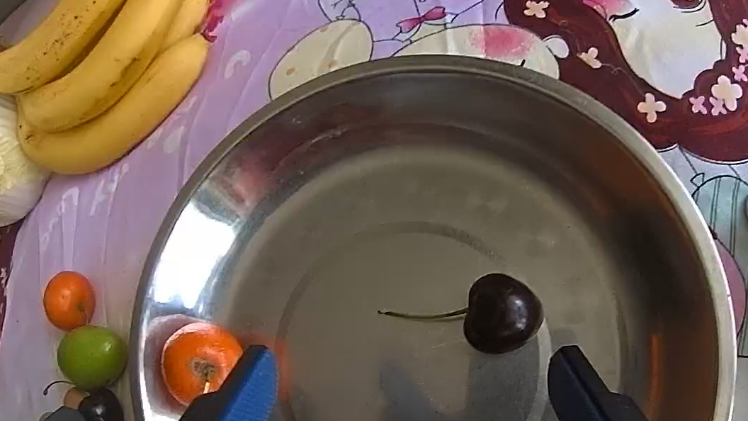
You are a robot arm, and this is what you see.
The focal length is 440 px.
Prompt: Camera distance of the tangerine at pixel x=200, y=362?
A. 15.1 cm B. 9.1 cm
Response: A

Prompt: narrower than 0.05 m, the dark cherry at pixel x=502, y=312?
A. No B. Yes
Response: B

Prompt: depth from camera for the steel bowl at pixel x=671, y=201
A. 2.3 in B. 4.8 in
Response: B

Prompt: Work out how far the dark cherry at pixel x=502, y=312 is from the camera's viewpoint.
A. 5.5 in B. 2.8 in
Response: A

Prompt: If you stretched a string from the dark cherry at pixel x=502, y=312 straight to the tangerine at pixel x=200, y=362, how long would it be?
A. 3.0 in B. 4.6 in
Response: B

